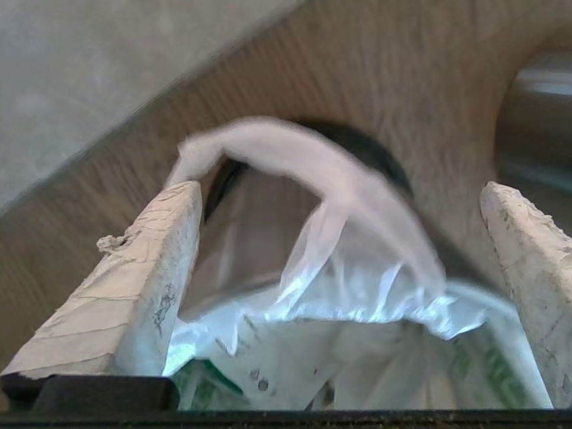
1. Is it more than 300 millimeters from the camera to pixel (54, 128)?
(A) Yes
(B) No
(A) Yes
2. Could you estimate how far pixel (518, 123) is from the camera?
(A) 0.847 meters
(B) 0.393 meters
(B) 0.393 meters
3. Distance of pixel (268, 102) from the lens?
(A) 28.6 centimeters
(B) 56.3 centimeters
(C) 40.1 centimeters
(C) 40.1 centimeters
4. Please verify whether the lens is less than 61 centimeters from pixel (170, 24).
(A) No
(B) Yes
(B) Yes
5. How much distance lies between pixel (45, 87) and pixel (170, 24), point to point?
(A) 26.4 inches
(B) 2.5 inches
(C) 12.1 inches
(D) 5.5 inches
(D) 5.5 inches
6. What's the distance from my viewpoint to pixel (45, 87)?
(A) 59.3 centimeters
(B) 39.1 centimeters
(B) 39.1 centimeters
